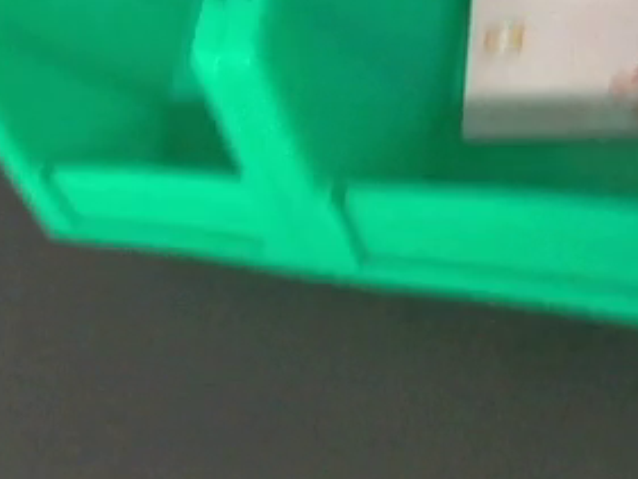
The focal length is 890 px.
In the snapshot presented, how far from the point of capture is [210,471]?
285 millimetres

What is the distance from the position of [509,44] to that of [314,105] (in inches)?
2.51

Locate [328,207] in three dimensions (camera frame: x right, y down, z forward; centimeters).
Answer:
(0.2, -0.7, 21.4)

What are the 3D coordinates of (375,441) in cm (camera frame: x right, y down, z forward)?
(1.6, 5.8, 24.9)

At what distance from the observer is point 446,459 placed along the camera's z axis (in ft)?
0.77

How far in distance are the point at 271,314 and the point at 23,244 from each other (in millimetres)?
142

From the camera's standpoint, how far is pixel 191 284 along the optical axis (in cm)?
30.9

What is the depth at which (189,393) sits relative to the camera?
0.979ft

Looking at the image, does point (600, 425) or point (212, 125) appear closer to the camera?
point (600, 425)

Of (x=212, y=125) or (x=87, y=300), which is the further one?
(x=87, y=300)

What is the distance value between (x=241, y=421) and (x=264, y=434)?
0.034 ft

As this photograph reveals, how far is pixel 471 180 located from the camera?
0.799ft

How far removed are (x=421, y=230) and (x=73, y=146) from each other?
0.471 feet

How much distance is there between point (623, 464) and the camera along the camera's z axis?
0.20 meters

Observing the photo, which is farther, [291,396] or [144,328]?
[144,328]

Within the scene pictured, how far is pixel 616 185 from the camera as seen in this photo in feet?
0.72

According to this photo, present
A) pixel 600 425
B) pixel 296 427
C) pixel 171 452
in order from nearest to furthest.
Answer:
pixel 600 425, pixel 296 427, pixel 171 452

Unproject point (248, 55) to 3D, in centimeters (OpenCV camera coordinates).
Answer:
(-1.5, -3.9, 19.6)

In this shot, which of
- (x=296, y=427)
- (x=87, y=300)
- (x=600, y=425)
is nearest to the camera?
(x=600, y=425)

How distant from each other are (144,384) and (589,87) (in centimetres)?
18.1

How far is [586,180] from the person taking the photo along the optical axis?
0.22m

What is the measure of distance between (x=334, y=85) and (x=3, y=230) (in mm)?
224

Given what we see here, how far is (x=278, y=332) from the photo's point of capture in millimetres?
280
